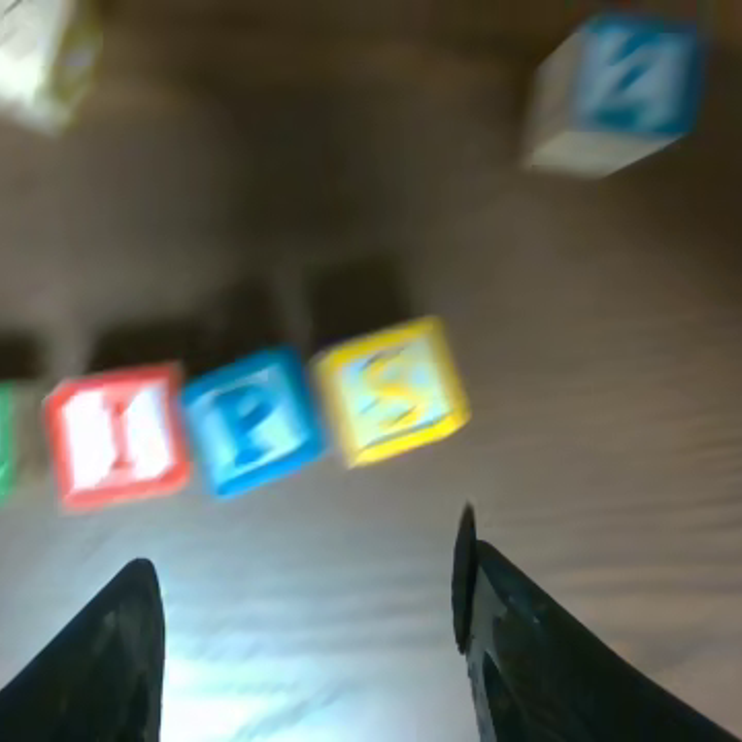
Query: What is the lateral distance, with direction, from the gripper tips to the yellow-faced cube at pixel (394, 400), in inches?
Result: right: 1.0 inches
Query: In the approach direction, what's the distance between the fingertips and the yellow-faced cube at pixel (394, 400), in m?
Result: 0.081 meters
